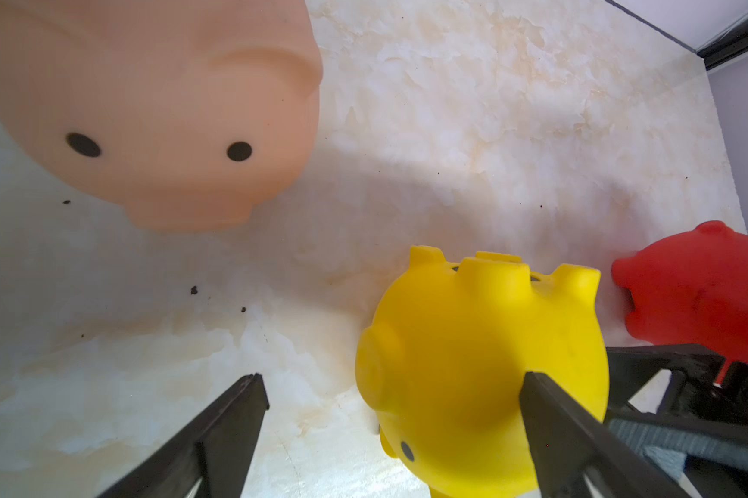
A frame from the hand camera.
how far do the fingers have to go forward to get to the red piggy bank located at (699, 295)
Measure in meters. 0.117 m
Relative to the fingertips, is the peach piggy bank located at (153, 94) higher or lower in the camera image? higher
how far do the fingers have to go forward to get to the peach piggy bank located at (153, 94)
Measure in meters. 0.022 m
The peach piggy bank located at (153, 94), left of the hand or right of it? left
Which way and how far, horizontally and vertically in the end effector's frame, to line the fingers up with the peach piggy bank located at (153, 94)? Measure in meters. left 0.064 m, up 0.083 m
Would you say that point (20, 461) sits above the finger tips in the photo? no
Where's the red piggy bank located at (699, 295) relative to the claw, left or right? right
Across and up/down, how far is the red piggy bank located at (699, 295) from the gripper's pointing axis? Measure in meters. right 0.242 m, down 0.057 m
